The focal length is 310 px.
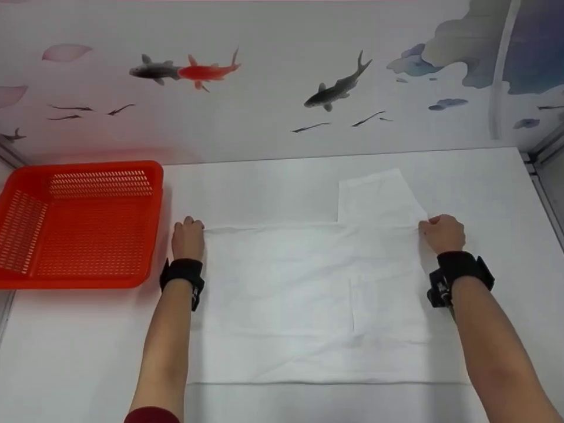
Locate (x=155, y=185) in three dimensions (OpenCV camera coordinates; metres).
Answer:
(-0.258, -0.054, 0.612)

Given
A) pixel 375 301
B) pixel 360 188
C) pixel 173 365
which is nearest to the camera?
pixel 173 365

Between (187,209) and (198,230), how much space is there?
0.428ft

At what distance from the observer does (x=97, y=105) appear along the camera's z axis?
575 millimetres

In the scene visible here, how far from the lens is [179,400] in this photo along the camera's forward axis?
338 mm

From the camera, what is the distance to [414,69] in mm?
558

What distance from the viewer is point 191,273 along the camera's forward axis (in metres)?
0.509

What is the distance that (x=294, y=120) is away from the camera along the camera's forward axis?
0.654 metres

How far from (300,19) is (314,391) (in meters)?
0.625

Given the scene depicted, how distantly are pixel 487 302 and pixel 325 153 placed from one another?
39.7cm

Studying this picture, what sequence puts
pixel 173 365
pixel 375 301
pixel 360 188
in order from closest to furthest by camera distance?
pixel 173 365 → pixel 375 301 → pixel 360 188

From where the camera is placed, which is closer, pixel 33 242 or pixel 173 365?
pixel 173 365

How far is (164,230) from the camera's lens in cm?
66.5

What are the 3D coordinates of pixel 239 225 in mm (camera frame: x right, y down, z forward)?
(-94, 31, 674)

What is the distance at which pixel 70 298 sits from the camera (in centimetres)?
61.2

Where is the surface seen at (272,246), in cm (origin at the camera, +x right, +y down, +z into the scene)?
(-2.0, 7.3, 65.6)

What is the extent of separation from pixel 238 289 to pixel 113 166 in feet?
1.218

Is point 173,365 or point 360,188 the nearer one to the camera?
point 173,365

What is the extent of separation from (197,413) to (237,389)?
8.3 centimetres

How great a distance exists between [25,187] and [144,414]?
1.939 ft

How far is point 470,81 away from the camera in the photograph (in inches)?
23.40

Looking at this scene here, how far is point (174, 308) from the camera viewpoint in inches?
16.63
